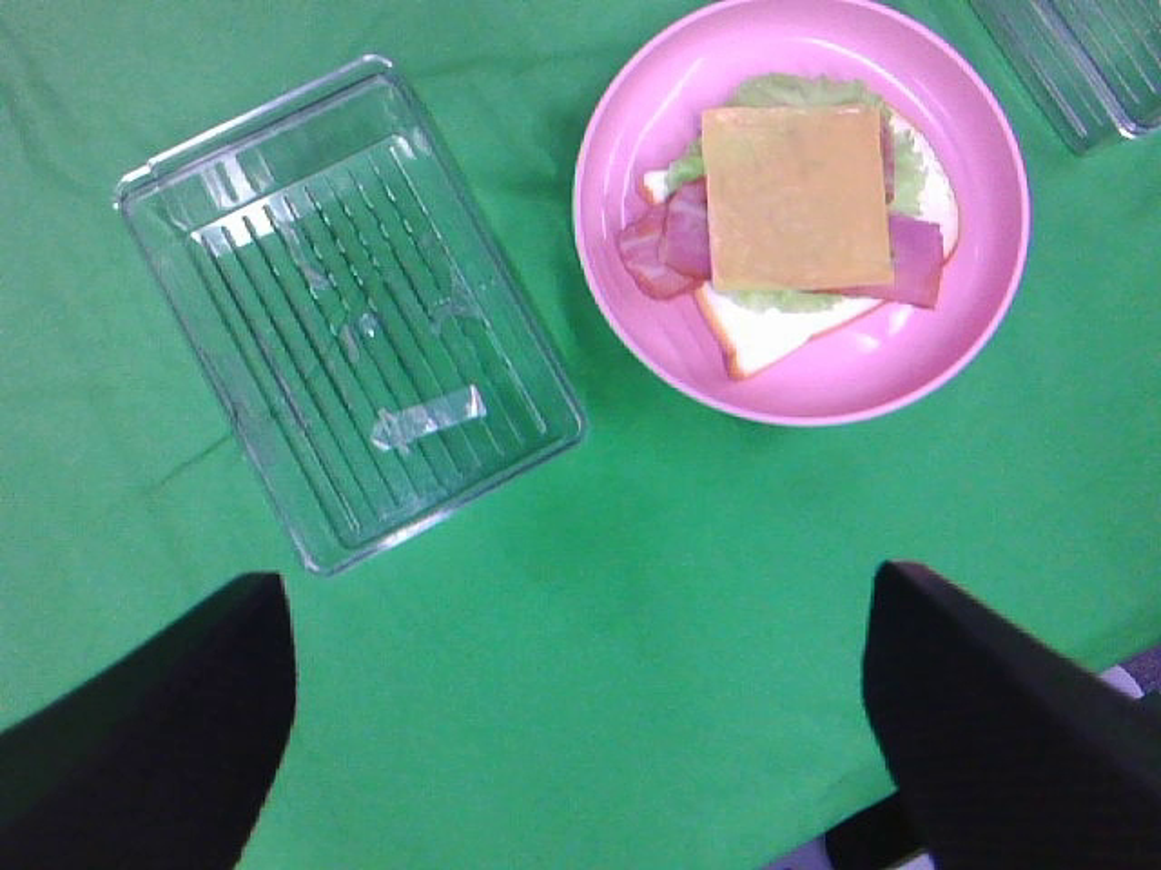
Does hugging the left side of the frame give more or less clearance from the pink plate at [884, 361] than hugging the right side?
more
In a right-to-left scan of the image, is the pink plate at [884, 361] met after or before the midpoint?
before
